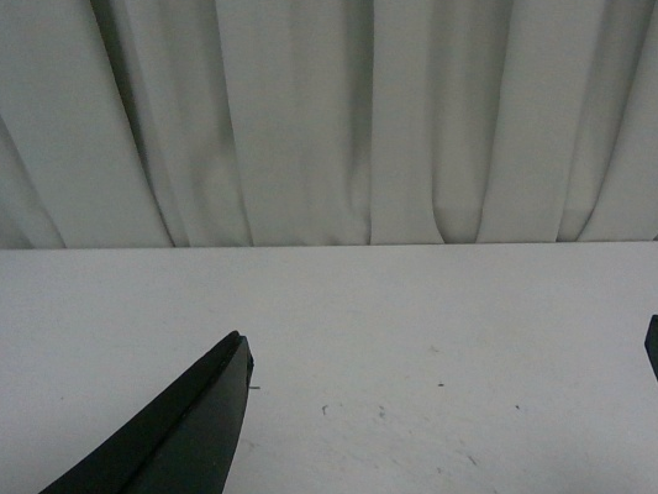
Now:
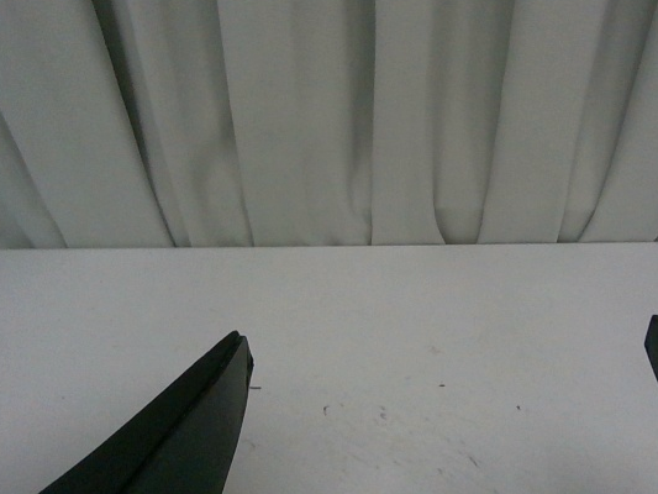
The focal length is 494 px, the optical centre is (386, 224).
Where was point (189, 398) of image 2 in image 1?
on the gripper
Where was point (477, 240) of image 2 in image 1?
[476, 239]
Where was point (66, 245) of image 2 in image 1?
[64, 245]
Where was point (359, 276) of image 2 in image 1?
[358, 275]
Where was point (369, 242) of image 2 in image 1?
[368, 242]
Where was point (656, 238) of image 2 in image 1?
[655, 237]
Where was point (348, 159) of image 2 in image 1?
[347, 159]
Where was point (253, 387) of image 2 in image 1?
[253, 386]
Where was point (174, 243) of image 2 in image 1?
[173, 244]
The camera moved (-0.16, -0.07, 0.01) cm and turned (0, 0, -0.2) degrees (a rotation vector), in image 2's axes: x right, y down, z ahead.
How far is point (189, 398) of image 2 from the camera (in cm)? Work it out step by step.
In image 1: it moves with the camera, so can't triangulate
Estimated depth ≈ 7.8 cm
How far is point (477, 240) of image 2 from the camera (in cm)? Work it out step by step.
In image 1: (476, 239)
Lens distortion: small
Corrected for the turn = (476, 239) rotated by (0, 0, 0.2) degrees = (476, 239)
Parallax in x = 476 - 477 = -1 px, too small to triangulate
Estimated depth ≈ 61.8 cm
